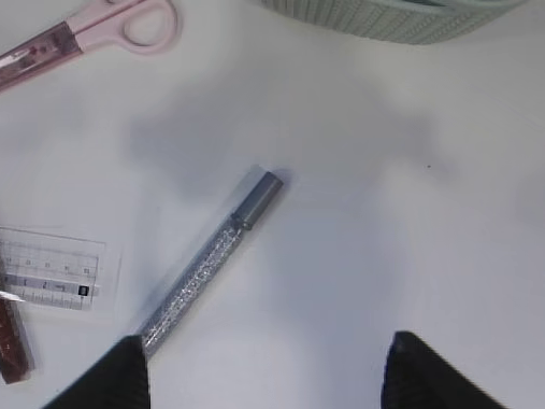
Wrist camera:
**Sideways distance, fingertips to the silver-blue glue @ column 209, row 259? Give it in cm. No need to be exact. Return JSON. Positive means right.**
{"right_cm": -3}

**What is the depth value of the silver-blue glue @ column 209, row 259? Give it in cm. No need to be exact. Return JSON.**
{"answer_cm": 28}

